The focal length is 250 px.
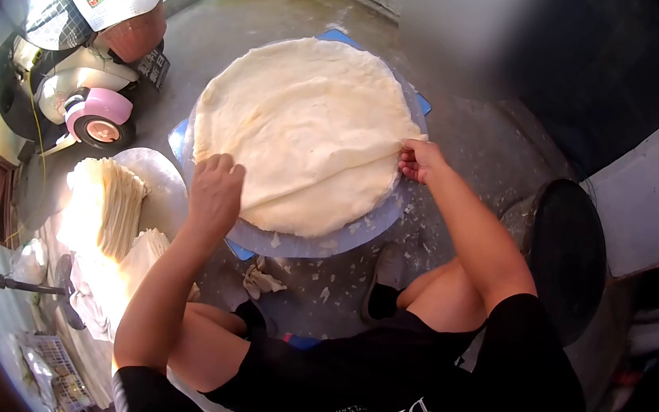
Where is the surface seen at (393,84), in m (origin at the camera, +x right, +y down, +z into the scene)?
(0.161, -0.299, 0.539)

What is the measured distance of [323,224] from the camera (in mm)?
466

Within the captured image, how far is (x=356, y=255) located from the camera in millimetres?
797

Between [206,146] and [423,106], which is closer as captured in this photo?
[206,146]

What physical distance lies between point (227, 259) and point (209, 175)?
0.516 m

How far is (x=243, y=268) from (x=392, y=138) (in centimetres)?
61.7

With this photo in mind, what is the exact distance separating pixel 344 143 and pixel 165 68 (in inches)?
43.36

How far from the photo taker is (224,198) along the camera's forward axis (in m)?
0.332

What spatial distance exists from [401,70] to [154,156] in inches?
40.62

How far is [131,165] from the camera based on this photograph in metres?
0.567

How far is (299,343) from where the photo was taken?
56.9 cm

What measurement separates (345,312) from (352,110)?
611 millimetres

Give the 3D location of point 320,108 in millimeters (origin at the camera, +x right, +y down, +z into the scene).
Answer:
(-21, -219, 524)

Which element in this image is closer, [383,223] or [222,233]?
[222,233]

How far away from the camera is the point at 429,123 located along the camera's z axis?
0.940m

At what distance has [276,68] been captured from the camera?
52.7cm

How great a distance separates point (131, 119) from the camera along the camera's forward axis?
782 millimetres

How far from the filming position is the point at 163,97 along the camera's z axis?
913mm

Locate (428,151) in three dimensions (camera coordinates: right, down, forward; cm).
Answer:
(19.1, -10.1, 43.5)

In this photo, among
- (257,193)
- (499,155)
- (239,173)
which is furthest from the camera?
(499,155)

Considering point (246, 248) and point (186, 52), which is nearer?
point (246, 248)

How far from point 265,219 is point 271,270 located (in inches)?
14.06

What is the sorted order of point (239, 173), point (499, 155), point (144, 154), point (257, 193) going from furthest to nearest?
1. point (499, 155)
2. point (144, 154)
3. point (257, 193)
4. point (239, 173)
